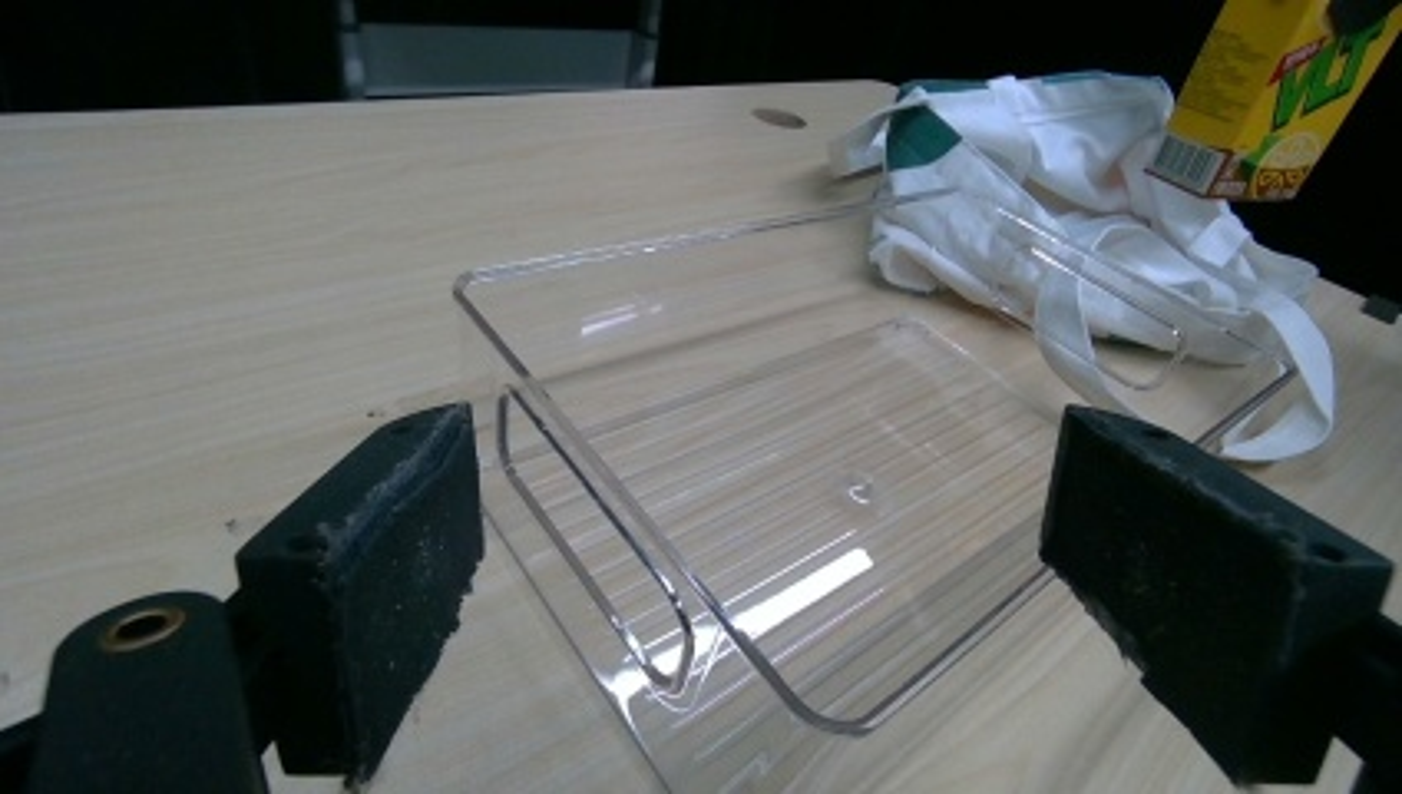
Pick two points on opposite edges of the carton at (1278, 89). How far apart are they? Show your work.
Physical size ≈ 7.9 cm
Endpoints: (1201, 48), (1341, 124)
Size in the image = √((1341 - 1201)² + (124 - 48)²) = 159 px
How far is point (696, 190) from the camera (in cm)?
48.3
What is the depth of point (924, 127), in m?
0.429
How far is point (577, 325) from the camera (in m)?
0.340
